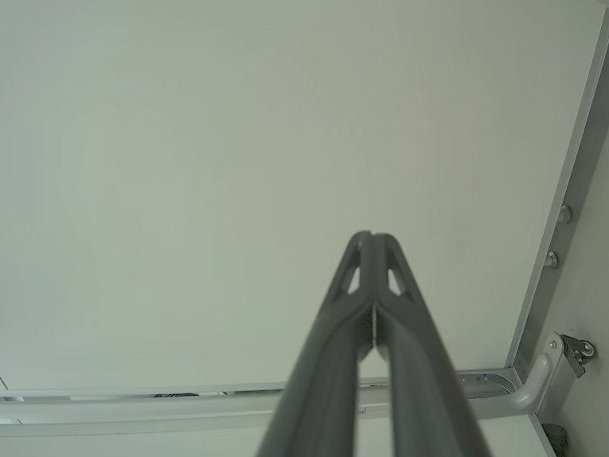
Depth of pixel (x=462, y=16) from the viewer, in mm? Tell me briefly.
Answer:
The estimated depth of pixel (x=462, y=16) from the camera is 521 mm.
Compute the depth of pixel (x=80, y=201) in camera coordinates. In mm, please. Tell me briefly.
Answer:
Pixel (x=80, y=201) lies at roughly 692 mm from the camera.
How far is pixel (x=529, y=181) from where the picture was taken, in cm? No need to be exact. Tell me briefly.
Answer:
Looking through the camera, pixel (x=529, y=181) is about 64 cm away.
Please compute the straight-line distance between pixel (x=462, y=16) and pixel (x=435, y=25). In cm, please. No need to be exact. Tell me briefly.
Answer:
The distance from pixel (x=462, y=16) to pixel (x=435, y=25) is 4 cm.
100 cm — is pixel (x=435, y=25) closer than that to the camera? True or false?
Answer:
True.
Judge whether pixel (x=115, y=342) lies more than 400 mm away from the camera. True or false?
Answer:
True.
